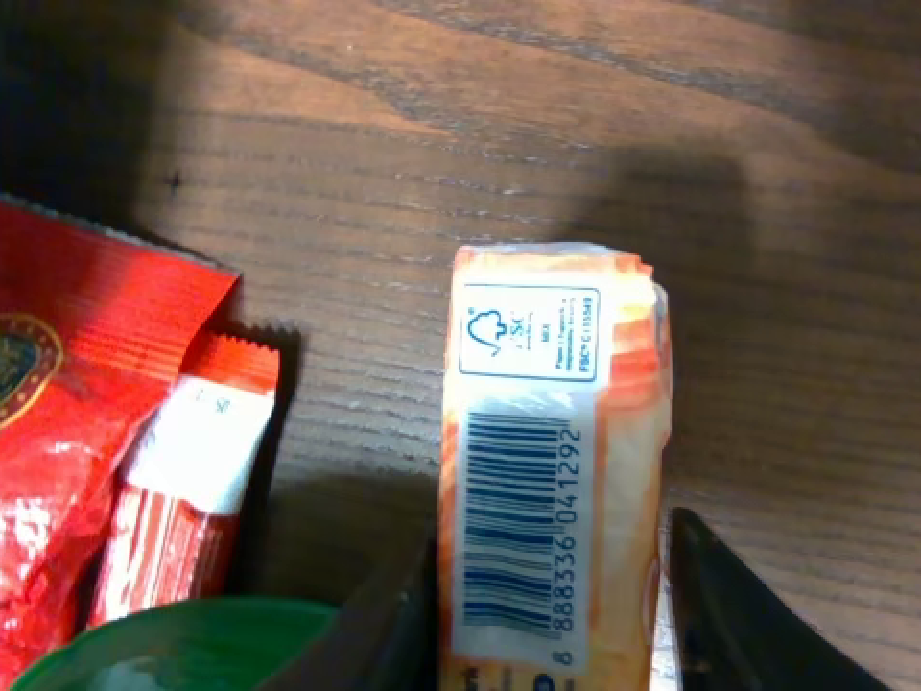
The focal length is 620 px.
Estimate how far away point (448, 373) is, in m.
0.074
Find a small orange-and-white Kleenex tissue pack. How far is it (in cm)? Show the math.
Pixel: (557, 352)
Opposite edges: (443, 464), (659, 473)
Apparent span = √((659 − 443)² + (473 − 464)²) = 216 px
Physical span ≈ 2.5 cm
Depth = focal length × physical span / apparent span = 620 × 2.5 / 216 = 7.2 cm
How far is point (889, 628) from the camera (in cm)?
11.5
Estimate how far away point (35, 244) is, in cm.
12.7
